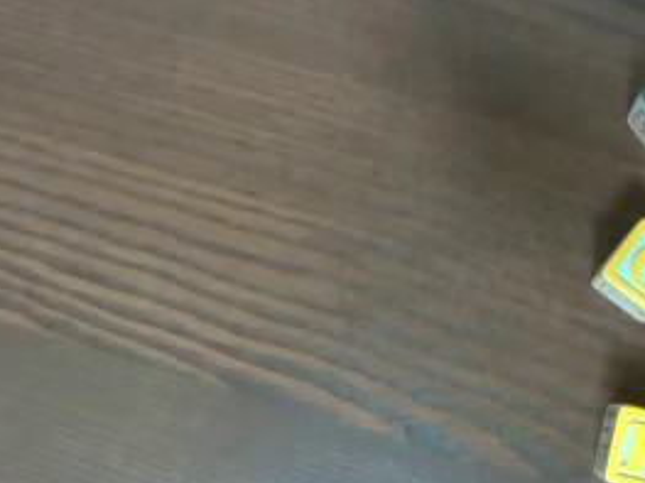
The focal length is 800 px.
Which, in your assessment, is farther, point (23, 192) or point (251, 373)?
point (23, 192)

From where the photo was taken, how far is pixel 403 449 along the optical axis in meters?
0.328

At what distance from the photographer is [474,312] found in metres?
0.333

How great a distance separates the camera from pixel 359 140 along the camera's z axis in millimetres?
357

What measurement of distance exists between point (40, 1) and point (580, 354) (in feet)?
0.943

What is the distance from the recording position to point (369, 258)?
346 millimetres

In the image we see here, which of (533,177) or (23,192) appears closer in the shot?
(533,177)

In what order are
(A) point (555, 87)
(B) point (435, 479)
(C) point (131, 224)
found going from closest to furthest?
(B) point (435, 479)
(A) point (555, 87)
(C) point (131, 224)

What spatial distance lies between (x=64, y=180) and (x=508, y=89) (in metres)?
0.197

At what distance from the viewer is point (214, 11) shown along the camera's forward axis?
1.249ft

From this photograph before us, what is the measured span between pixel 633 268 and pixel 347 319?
0.399 ft

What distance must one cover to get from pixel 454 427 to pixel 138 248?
155 millimetres

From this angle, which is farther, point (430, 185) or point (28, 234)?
point (28, 234)

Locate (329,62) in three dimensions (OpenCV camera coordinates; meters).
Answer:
(0.005, -0.079, 0.366)

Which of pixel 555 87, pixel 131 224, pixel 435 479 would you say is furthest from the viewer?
pixel 131 224

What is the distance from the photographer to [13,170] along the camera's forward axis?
383 mm

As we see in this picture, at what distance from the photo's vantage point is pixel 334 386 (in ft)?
1.110

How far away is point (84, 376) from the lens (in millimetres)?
359

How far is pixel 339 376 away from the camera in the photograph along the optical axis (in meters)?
0.338

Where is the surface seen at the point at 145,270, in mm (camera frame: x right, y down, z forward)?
(-72, 13, 363)

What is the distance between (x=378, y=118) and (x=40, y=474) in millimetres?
205

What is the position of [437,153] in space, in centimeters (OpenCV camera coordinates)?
(5.1, -3.9, 34.9)

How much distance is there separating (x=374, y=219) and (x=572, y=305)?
0.093 m
